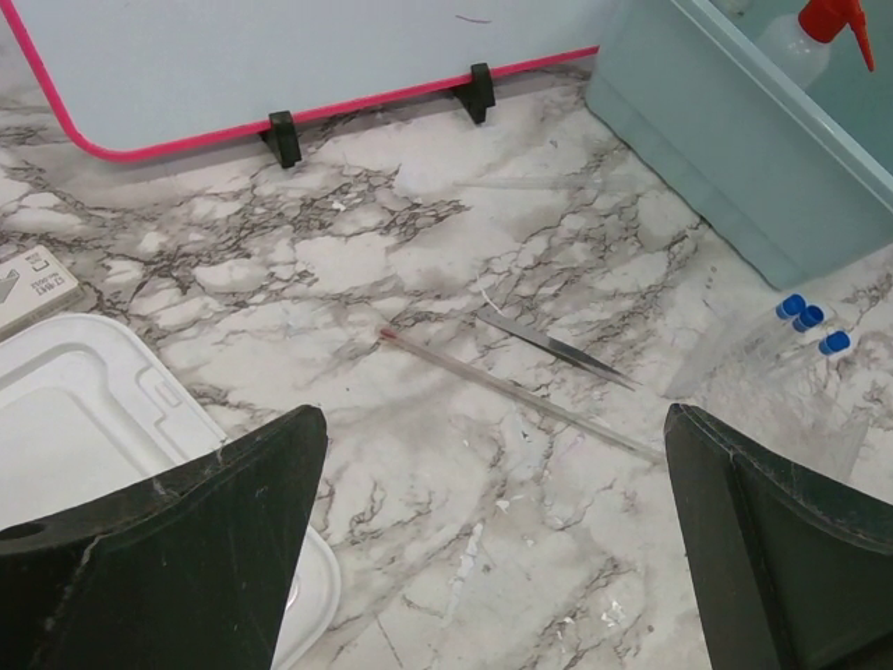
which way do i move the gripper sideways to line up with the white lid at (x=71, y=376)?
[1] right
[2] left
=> 2
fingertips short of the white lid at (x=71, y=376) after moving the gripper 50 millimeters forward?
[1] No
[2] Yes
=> 2
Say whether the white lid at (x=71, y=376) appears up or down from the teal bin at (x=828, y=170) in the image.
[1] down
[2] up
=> 1
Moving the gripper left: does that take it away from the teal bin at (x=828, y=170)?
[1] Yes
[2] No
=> 1
